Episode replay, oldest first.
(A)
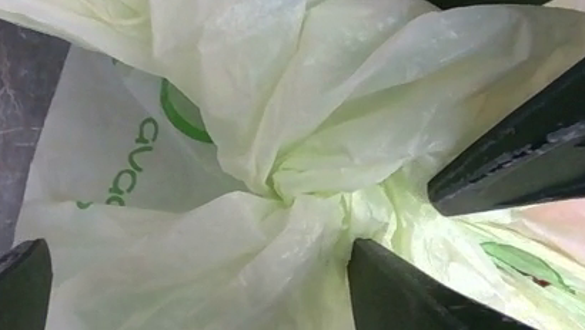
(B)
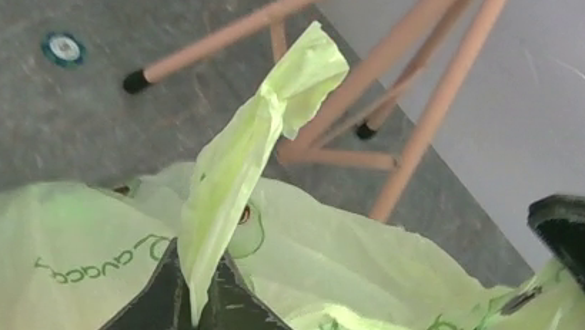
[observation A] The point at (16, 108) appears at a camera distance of 10 inches.
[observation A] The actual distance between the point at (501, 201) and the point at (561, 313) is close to 2 inches.
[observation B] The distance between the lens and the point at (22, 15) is 21 inches.
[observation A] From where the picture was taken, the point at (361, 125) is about 5 inches away.
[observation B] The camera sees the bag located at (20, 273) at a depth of 11 inches.
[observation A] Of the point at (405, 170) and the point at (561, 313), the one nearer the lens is the point at (405, 170).
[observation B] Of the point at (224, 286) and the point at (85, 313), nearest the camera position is the point at (224, 286).
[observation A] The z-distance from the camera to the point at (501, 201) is 5 inches.
